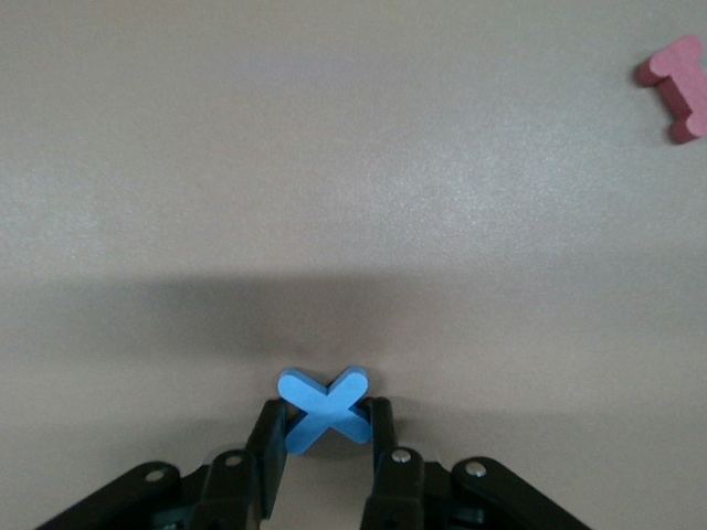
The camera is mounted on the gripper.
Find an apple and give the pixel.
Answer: not in this picture
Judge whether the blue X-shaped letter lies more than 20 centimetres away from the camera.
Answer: no
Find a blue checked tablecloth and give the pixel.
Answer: not in the image
